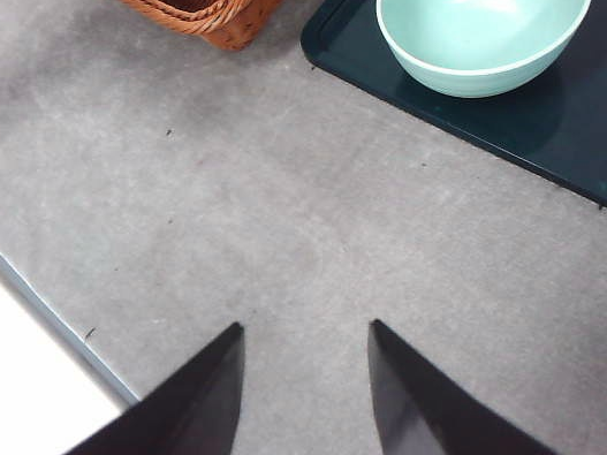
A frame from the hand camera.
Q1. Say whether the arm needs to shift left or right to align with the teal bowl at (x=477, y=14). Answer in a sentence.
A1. Measured against the claw, the teal bowl at (x=477, y=14) lies right.

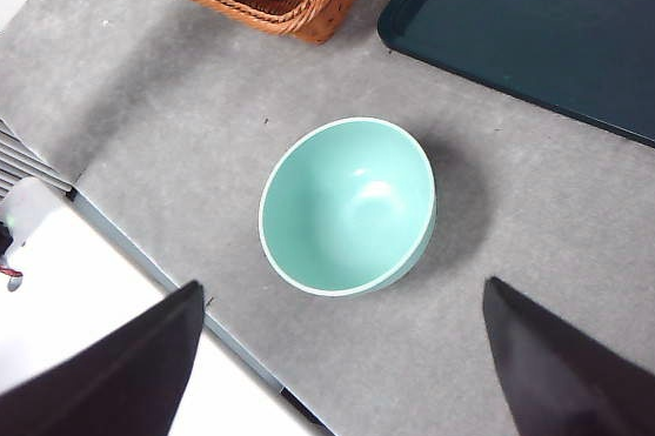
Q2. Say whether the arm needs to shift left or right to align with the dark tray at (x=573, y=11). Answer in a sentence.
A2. Measured against the claw, the dark tray at (x=573, y=11) lies right.

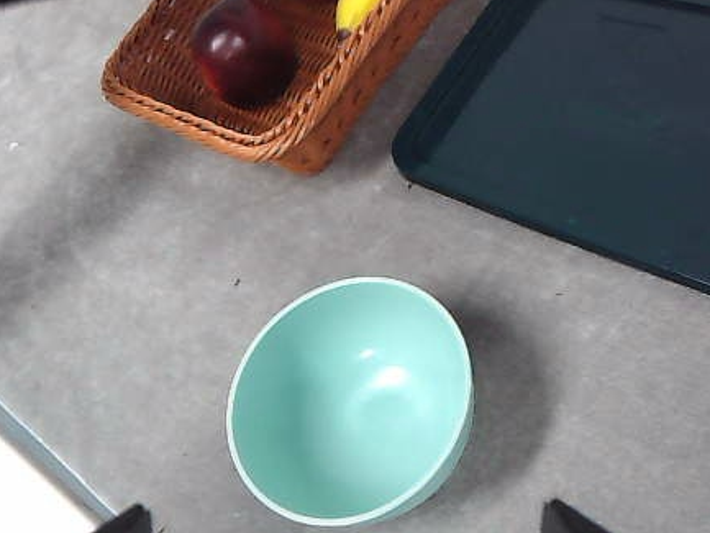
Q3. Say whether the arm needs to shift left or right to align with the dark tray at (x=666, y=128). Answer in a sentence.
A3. Measured against the claw, the dark tray at (x=666, y=128) lies right.

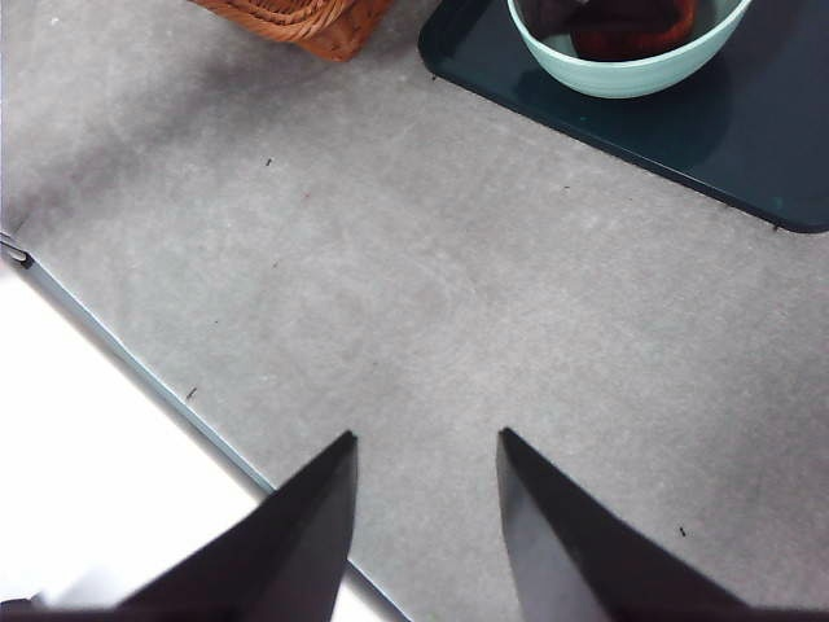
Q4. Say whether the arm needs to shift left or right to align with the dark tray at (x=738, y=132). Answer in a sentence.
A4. Measured against the claw, the dark tray at (x=738, y=132) lies right.

